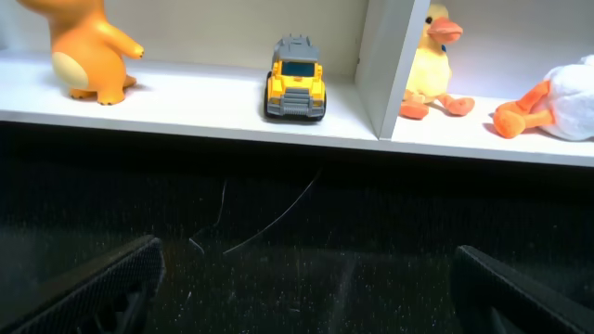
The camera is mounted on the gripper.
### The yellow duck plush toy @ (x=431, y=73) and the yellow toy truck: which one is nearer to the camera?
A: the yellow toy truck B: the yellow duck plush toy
A

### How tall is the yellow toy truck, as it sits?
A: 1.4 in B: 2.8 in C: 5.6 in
B

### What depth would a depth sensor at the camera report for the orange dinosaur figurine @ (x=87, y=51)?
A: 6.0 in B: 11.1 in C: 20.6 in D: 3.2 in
B

